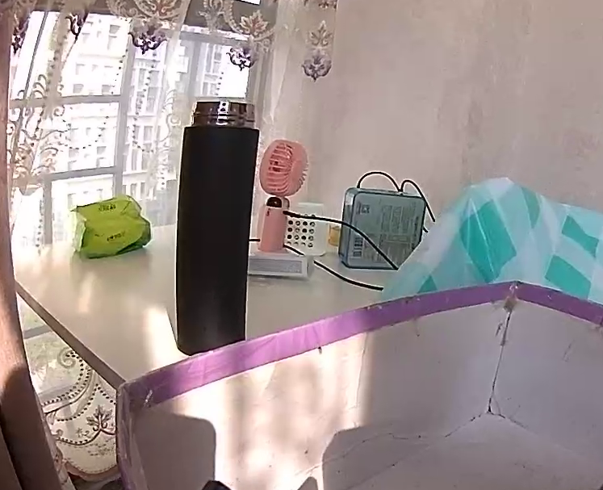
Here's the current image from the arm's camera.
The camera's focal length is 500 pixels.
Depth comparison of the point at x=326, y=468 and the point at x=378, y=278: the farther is the point at x=378, y=278.
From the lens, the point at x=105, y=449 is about 101.1 cm away.
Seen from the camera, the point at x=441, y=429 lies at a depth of 34.8 cm.
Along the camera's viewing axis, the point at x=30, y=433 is 58.9 cm out.
